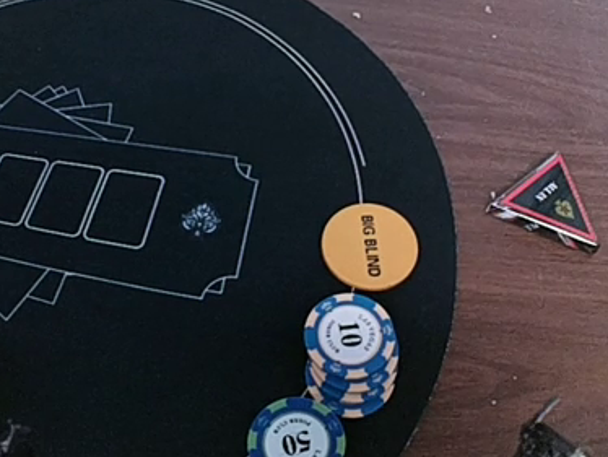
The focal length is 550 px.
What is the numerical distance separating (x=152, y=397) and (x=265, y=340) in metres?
0.057

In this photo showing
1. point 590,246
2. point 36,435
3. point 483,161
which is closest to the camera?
point 36,435

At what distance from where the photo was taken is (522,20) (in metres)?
0.398

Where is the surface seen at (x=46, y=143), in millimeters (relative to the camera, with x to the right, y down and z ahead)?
(-151, -48, 298)

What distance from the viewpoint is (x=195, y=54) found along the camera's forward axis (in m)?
0.344

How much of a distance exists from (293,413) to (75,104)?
0.225 m

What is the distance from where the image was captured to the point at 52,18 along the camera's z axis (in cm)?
36.0

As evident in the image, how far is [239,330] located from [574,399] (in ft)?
0.546

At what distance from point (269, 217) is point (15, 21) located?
260 mm

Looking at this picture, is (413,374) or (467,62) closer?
(413,374)

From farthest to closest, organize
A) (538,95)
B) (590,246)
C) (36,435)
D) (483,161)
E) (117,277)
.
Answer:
(538,95), (483,161), (590,246), (117,277), (36,435)

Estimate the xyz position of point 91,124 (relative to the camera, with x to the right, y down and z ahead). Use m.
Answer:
(-0.126, -0.061, 0.307)

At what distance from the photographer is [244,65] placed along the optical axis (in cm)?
34.1

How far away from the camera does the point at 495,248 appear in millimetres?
284

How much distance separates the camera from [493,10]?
1.313ft

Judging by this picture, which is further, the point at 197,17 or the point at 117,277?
the point at 197,17

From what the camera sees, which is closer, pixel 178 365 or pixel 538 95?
pixel 178 365

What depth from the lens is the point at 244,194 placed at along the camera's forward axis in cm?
28.9

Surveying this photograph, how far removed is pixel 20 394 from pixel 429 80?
0.302 metres

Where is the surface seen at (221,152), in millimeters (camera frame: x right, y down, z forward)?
(-46, -42, 303)

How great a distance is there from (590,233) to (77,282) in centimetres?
27.3

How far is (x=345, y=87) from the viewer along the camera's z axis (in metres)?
0.336

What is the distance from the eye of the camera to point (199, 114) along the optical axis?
0.317 m
